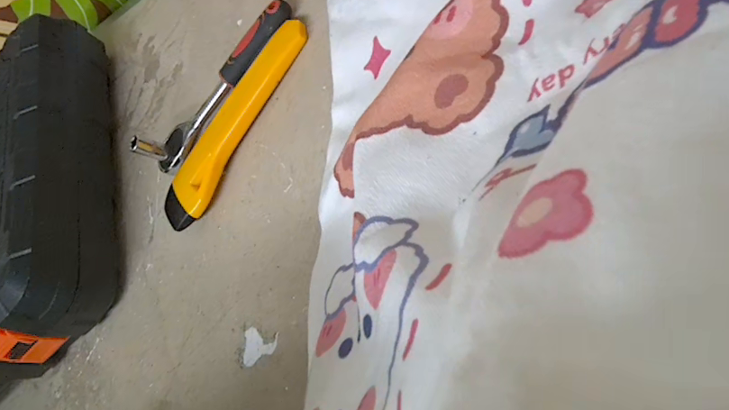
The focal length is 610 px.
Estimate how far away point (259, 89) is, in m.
0.399
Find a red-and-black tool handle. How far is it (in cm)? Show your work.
Location: (278, 10)
Edge pixels: (223, 80), (287, 2)
Apparent span = sqrt((287 - 223)^2 + (80 - 2)^2) = 101 px
Physical span: about 6.8 cm
Depth = focal length * physical span / apparent span = 610 * 6.8 / 101 = 41.1 cm
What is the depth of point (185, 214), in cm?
40.8
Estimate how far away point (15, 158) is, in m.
0.461
